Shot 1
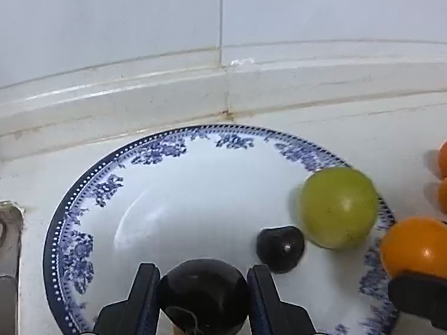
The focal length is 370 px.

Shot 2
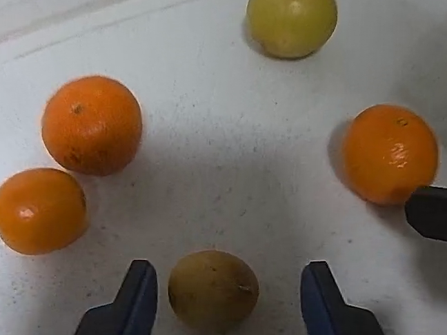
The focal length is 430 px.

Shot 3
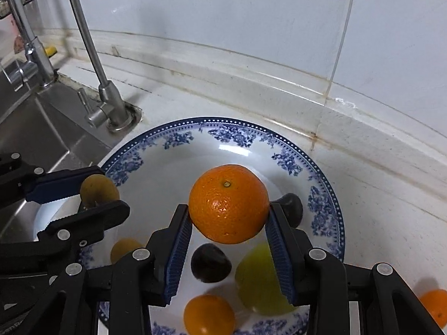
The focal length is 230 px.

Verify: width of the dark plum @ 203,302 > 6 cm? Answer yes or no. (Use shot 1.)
No.

